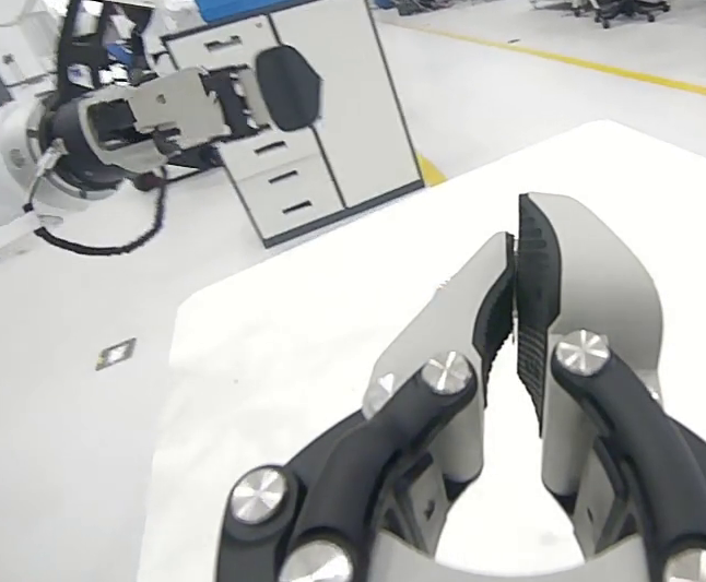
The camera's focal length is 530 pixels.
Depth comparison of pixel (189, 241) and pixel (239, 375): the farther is pixel (189, 241).
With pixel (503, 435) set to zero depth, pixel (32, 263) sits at 3.30m.
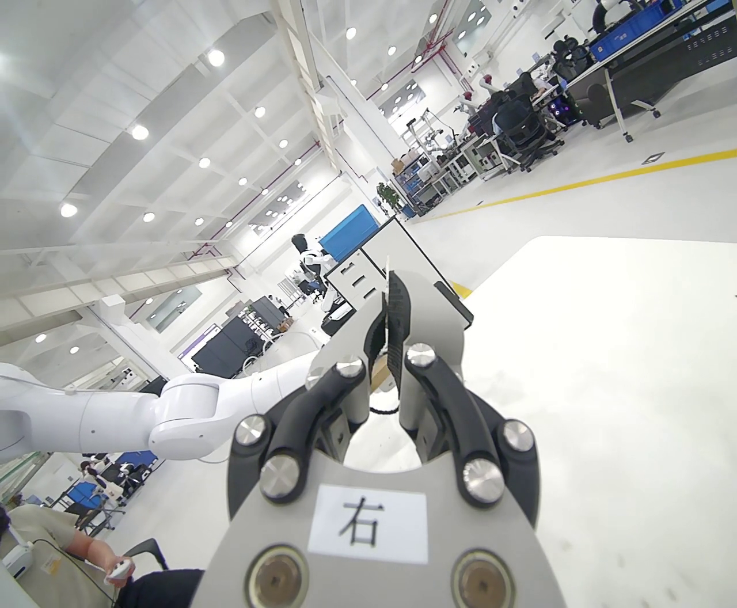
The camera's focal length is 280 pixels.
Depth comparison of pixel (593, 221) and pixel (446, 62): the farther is pixel (446, 62).
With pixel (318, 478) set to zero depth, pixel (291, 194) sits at 5.90m.
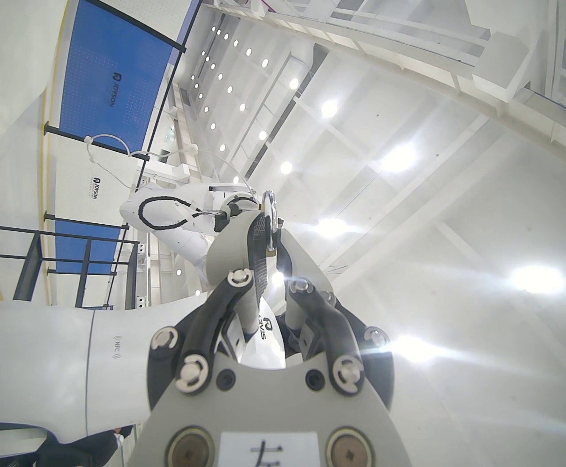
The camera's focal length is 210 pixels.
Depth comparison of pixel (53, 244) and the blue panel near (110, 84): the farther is pixel (53, 244).
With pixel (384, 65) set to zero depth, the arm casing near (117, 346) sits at -6.21m.
